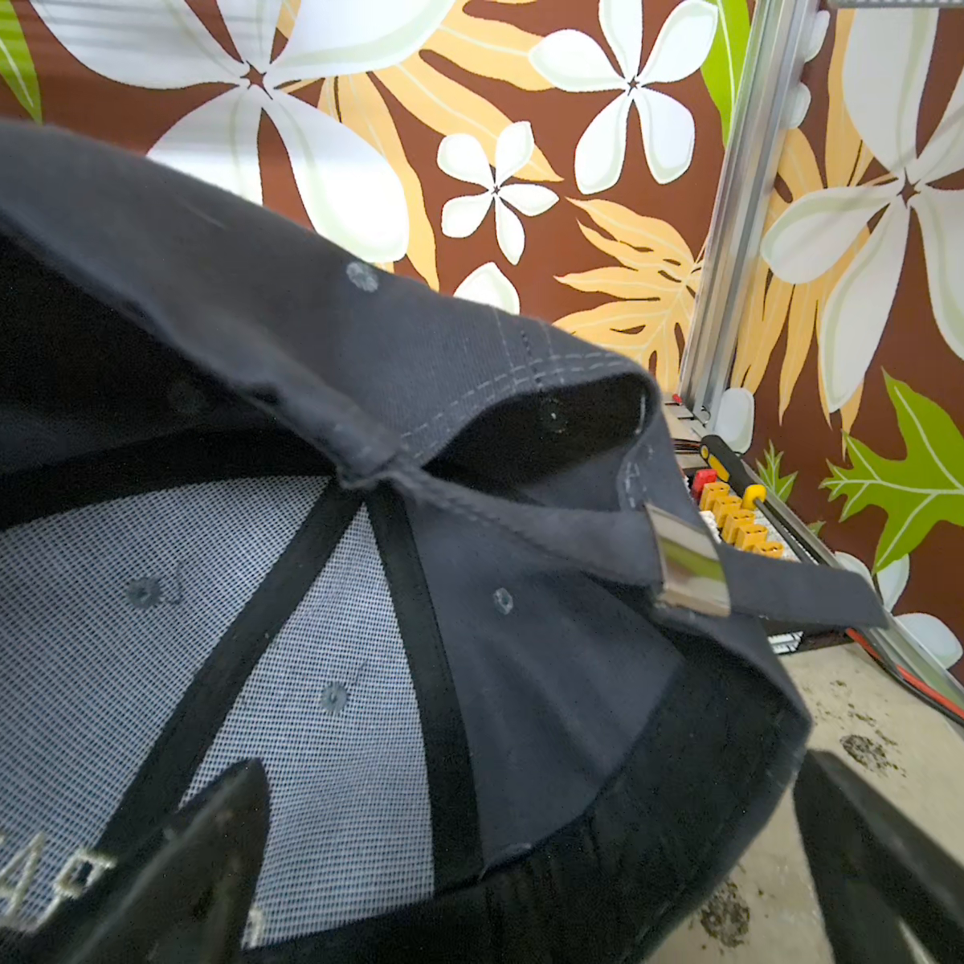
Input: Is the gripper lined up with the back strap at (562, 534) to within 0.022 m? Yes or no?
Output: No.
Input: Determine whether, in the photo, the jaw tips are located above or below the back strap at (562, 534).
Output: The jaw tips appear below the back strap at (562, 534) in the photo.
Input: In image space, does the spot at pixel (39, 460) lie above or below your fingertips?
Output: In the shot, the spot at pixel (39, 460) is above the fingertips.
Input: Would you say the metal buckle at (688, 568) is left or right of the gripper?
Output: My answer: right.
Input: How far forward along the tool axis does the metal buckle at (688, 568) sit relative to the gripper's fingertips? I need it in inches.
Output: Around 0.9 in to go.
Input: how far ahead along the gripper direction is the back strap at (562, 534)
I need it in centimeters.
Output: Close to 1.5 cm.
